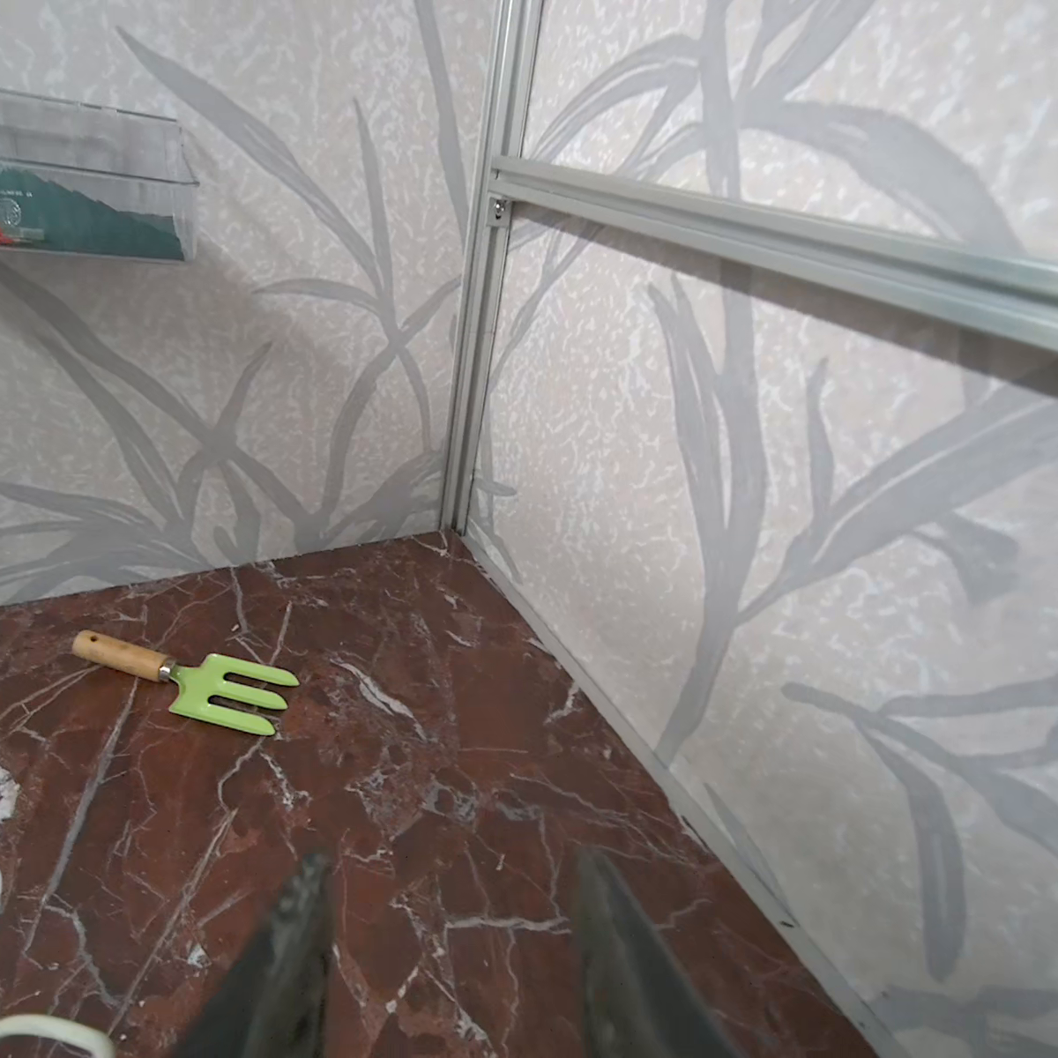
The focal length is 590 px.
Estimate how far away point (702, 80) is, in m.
0.418
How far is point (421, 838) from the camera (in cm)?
43.4
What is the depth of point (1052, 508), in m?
0.289
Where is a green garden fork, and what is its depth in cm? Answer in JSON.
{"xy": [200, 681], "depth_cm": 52.0}
